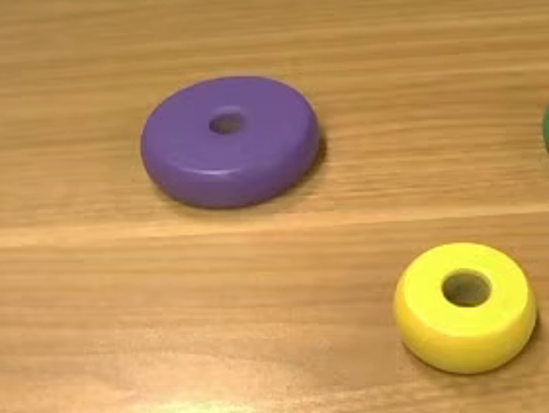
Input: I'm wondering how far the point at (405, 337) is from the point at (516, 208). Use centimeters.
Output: roughly 8.7 cm
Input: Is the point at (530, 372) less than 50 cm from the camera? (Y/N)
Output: Y
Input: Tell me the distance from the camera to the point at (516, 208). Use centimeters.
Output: The camera is 30.5 cm from the point at (516, 208).
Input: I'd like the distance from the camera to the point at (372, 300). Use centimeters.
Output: It's about 27.9 cm away.
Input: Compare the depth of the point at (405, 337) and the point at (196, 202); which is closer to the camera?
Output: It looks like the point at (405, 337) is nearer.
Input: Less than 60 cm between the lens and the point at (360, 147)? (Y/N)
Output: Y
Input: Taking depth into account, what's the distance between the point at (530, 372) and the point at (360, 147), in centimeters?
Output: approx 13.9 cm
